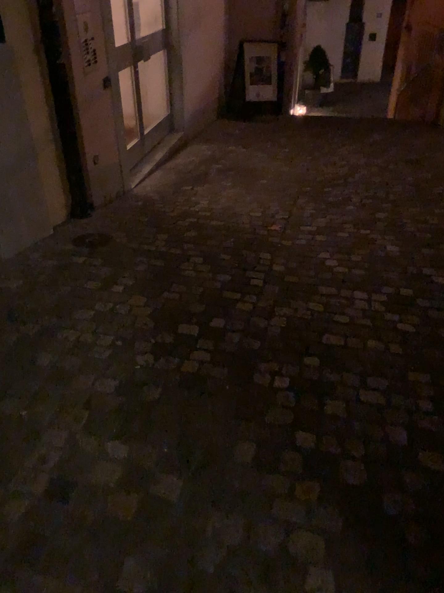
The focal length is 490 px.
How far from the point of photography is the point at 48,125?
10.4ft

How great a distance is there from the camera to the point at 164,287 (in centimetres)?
266

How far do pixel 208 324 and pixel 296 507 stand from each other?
1.06 m

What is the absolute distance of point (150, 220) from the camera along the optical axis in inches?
144

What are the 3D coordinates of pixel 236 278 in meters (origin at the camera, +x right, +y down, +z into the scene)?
(0.09, -0.07, 2.82)

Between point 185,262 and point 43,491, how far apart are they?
1771mm

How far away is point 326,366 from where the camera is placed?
208 cm

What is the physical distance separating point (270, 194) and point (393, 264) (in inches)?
64.8

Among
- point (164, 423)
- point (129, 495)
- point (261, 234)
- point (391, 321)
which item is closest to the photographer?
point (129, 495)

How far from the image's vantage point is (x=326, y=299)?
2.62 m

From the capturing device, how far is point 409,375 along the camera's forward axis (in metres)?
2.04

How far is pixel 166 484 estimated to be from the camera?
4.87ft

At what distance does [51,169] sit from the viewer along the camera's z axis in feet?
10.7

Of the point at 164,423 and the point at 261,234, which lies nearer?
the point at 164,423

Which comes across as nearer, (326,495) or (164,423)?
(326,495)

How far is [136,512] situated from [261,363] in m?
0.86

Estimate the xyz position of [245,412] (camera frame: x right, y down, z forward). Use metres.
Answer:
(0.09, 0.45, 1.79)

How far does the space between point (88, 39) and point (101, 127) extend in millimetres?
600

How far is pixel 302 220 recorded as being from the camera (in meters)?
3.81

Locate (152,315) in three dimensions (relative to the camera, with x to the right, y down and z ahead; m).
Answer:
(-0.33, 0.12, 2.38)

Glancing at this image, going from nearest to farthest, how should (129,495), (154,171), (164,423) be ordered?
(129,495), (164,423), (154,171)

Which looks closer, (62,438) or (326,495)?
(326,495)

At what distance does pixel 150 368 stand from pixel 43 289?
0.91 meters
